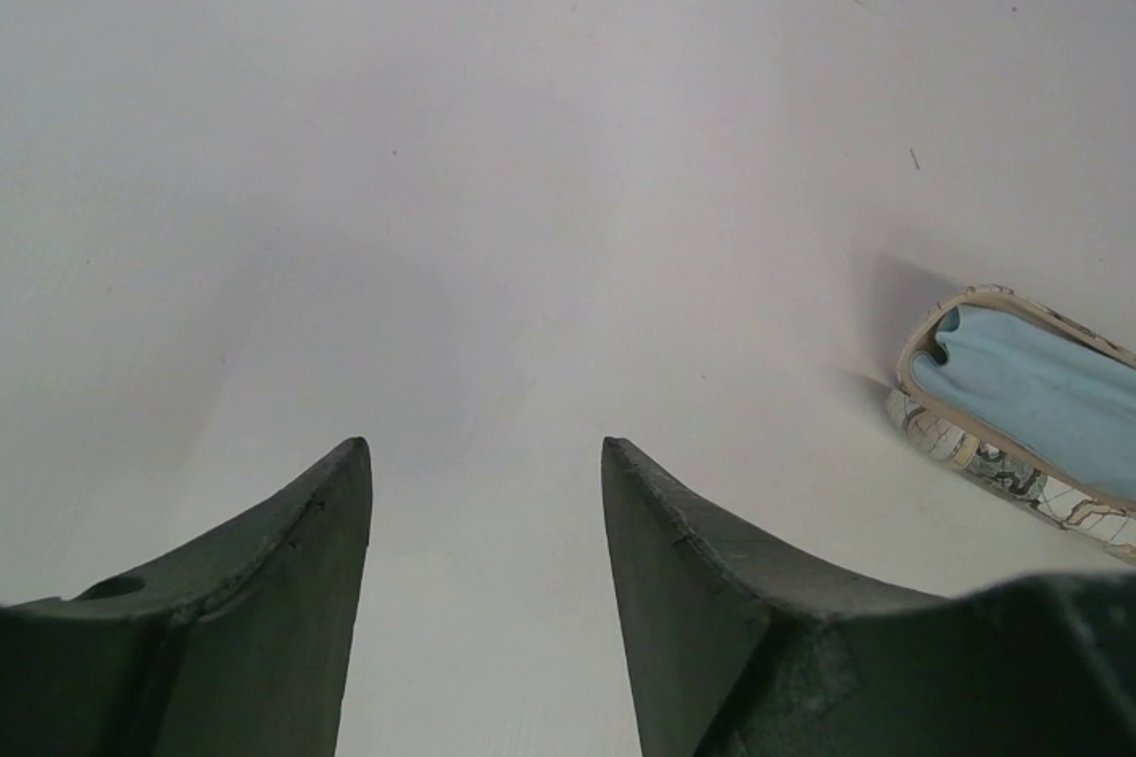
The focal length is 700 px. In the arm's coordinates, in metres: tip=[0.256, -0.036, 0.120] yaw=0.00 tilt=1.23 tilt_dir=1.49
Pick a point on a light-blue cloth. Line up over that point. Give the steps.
Light-blue cloth: at (1051, 393)
Spot straight below the gripper: (422, 524)
Gap right in the picture ~ 0.271 m
Gap up in the picture ~ 0.058 m
Picture right, in the arm's axes = (cos(yaw), sin(yaw)) = (cos(0.00), sin(0.00)) = (1.000, 0.000)
Picture up, in the arm's axes = (-sin(yaw), cos(yaw)) = (0.000, 1.000)
Move = gap right * picture right + gap up * picture up = 0.271 * (1.000, 0.000) + 0.058 * (0.000, 1.000) = (0.271, 0.058) m
Goal = tip + move = (0.256, -0.036) + (0.271, 0.058) = (0.527, 0.022) m
Length of the move = sqrt(0.271**2 + 0.058**2) = 0.277 m
Lined up already (within 0.02 m)? 0.277 >= 0.02, so no
